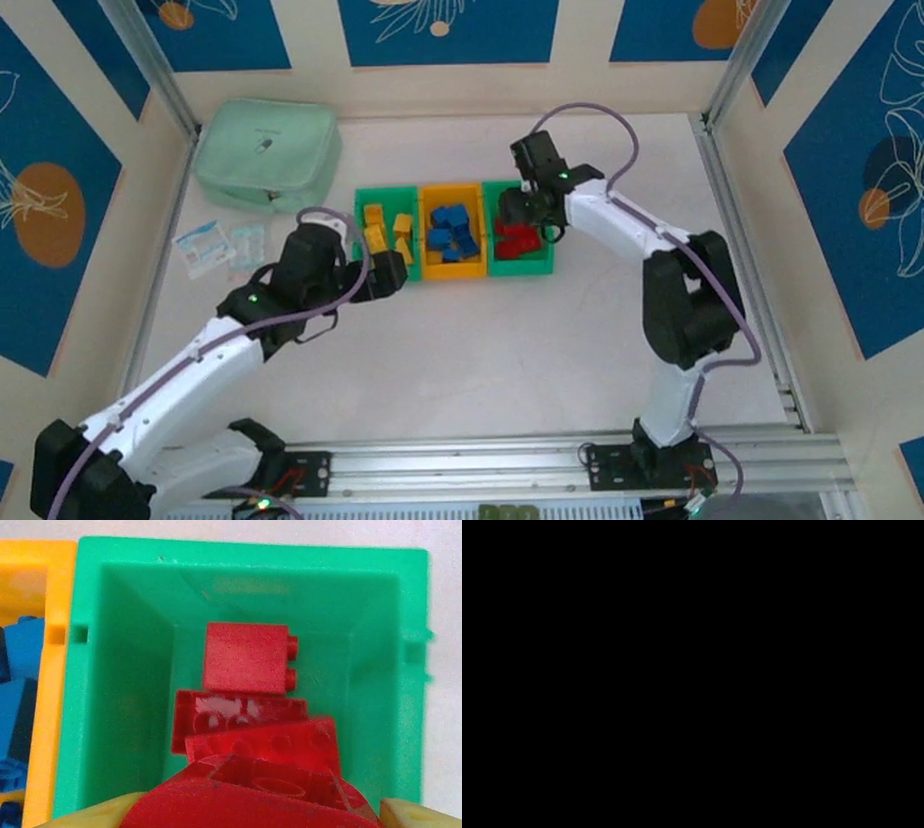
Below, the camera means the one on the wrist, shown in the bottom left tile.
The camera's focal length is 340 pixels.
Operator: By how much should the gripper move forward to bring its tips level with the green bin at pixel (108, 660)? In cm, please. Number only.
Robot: 4.7
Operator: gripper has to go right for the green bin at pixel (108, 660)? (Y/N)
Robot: N
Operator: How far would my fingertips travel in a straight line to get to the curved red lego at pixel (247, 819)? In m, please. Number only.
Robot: 0.032
